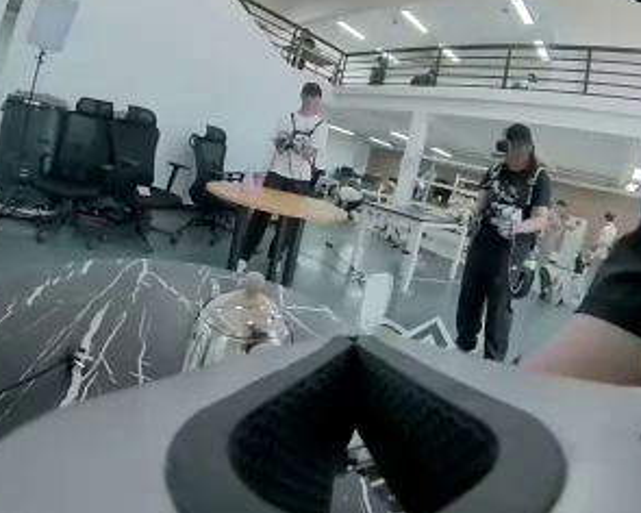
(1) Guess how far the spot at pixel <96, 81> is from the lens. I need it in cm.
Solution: Close to 275.5 cm.
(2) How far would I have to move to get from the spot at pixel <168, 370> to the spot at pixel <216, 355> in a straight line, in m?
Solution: Around 0.237 m, point to point.
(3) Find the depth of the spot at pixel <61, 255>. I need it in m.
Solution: Approximately 2.080 m.
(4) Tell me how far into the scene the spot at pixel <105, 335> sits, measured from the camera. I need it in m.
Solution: Close to 0.529 m.
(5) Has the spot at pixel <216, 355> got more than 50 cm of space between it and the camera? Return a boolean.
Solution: False
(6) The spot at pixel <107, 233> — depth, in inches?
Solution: Looks like 103.8 in.
